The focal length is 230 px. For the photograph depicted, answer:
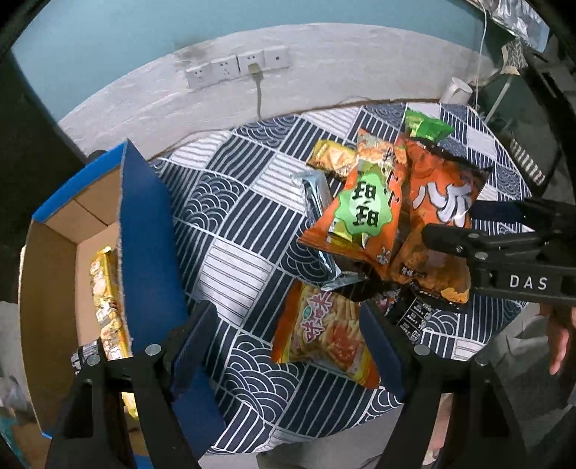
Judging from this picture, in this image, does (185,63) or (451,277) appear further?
(185,63)

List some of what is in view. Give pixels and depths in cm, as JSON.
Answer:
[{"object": "open blue cardboard box", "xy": [147, 223], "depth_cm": 18.9}, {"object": "patterned tablecloth", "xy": [232, 267], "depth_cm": 22.5}, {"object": "yellow snack pack", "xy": [106, 290], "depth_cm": 20.1}, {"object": "small yellow bag", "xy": [333, 158], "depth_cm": 26.7}, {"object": "silver pack", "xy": [318, 200], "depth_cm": 24.3}]

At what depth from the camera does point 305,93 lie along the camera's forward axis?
758 millimetres

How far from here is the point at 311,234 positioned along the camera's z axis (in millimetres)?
211

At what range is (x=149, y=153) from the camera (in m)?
0.75

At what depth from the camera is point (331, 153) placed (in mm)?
269

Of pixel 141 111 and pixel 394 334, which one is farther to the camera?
pixel 141 111

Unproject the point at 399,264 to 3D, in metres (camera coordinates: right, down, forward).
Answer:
(0.097, 0.026, 0.181)

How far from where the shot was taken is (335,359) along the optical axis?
6.13 inches

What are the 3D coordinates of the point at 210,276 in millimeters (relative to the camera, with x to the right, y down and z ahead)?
(-81, 43, 227)

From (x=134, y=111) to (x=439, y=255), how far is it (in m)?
0.88

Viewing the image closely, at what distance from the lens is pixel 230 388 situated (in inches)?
7.26

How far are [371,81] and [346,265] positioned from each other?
913 millimetres

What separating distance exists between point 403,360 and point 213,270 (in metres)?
0.20

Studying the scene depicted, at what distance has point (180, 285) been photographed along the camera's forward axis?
22.5 centimetres

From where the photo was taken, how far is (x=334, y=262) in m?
0.22

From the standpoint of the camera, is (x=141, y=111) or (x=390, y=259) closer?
(x=390, y=259)

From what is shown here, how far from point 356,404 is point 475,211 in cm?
21.2
